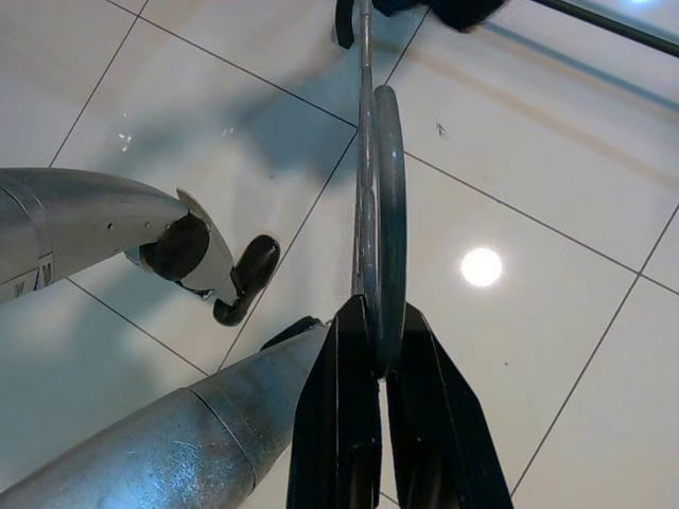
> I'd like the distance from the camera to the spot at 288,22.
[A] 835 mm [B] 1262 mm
[A]
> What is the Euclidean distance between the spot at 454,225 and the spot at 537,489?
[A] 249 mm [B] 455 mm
[B]
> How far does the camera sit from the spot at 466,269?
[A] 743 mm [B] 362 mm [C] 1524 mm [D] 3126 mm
[A]
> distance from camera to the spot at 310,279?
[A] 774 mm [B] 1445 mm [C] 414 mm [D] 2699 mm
[A]
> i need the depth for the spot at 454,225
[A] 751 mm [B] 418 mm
[A]
